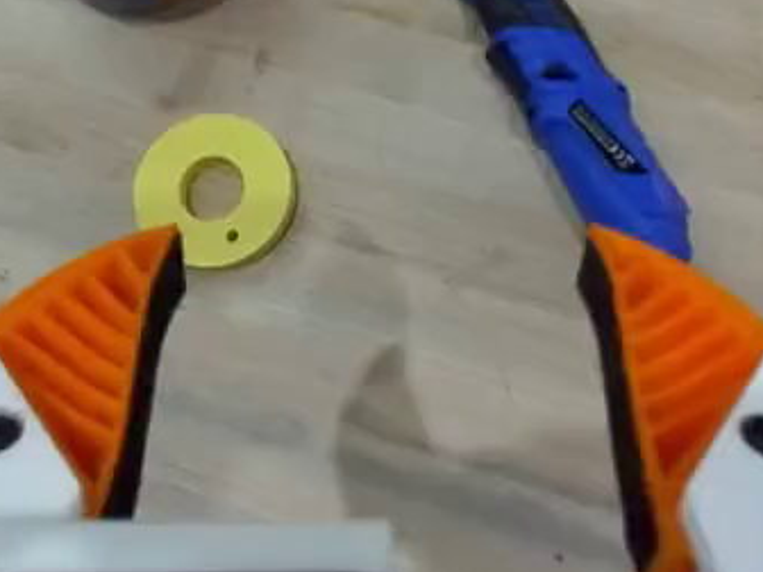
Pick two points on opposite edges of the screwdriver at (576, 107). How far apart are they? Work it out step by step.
True span ≈ 5.4 cm
Opposite edges: (532, 133), (620, 82)
Span in the image = √((620 − 532)² + (133 − 82)²) = 102 px
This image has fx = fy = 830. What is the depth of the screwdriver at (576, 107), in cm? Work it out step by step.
Depth = focal length × true span ÷ span in the image = 830 × 5.4 ÷ 102 = 43.9 cm
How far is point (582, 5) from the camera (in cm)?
48.6
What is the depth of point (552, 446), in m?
0.43
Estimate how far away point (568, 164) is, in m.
0.42
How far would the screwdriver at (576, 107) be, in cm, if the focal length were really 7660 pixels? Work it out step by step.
Depth = focal length × true span ÷ span in the image = 7660 × 5.4 ÷ 102 = 405.5 cm
